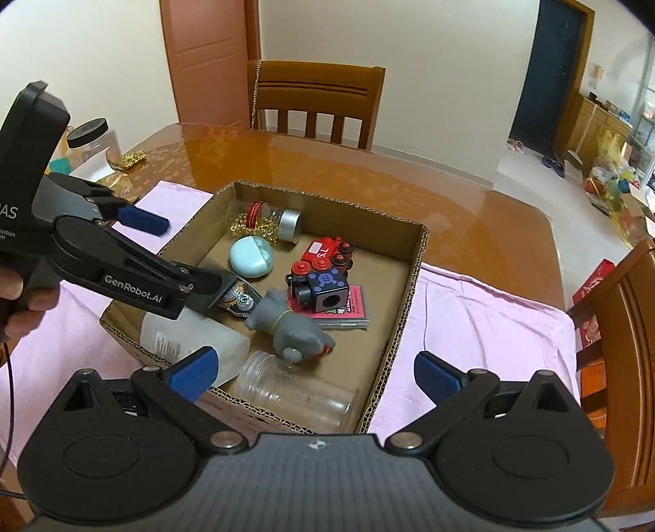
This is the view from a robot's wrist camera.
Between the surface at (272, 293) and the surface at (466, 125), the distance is 192.7 cm.
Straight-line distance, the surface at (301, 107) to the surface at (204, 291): 73.0 cm.
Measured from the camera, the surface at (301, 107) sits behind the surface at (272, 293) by 47.7 cm.
